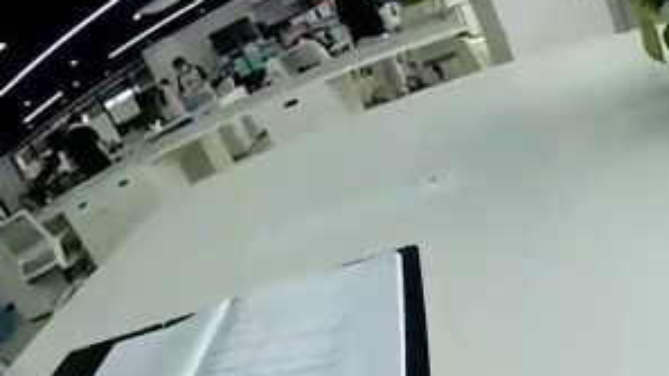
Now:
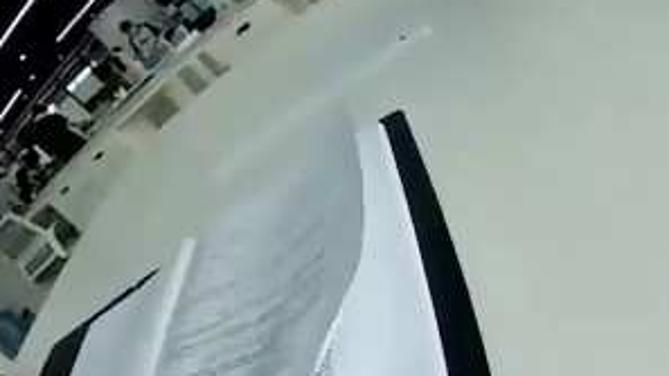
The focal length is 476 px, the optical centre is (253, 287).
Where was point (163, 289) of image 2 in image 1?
[197, 333]
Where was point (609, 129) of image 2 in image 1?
[559, 302]
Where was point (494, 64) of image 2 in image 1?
[497, 227]
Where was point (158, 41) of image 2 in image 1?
[203, 86]
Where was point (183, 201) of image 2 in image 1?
[217, 263]
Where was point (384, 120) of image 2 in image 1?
[401, 250]
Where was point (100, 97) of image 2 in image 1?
[134, 123]
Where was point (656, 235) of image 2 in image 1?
out of view
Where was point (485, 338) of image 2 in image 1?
out of view
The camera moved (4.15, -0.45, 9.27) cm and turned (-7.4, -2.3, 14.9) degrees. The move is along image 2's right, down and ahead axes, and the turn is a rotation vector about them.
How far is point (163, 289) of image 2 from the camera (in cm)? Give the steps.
In image 1: (197, 333)
Lens distortion: small
Corrected for the turn = (197, 333) rotated by (7.4, 2.3, -14.9) degrees = (222, 282)
Parallax in x = 222 − 163 = 59 px
Pixels from centre = 222 − 253 = -31 px
Depth = (focal length × move right − pixels from centre × move ahead) / parallax = (476 × 4.15 − (-31) × 9.27) / 59 = (1975.4 − (-287.37)) / 59 = 2262.77 / 59 = 38.4 cm
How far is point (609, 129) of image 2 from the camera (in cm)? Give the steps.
In image 1: (559, 302)
Lens distortion: too large to triangulate
Depth ≈ 17.0 cm
